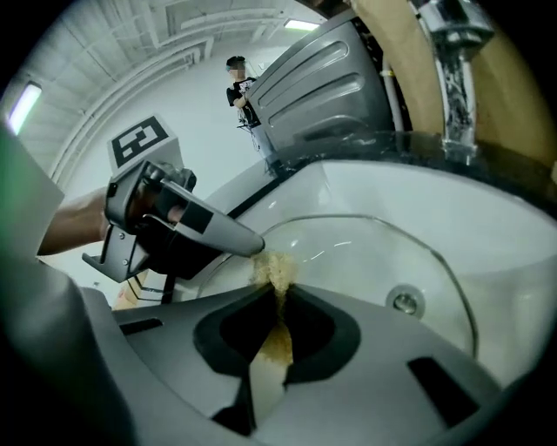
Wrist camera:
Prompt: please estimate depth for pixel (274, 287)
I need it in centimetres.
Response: 9.8 centimetres

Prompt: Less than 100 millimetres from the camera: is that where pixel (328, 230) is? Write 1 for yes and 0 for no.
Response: 0

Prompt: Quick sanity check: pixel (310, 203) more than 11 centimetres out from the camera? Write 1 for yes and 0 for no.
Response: 1

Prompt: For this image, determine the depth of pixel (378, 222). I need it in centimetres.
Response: 19.0 centimetres

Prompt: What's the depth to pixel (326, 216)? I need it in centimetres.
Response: 24.1 centimetres

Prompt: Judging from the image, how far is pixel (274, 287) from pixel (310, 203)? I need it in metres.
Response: 0.176 metres

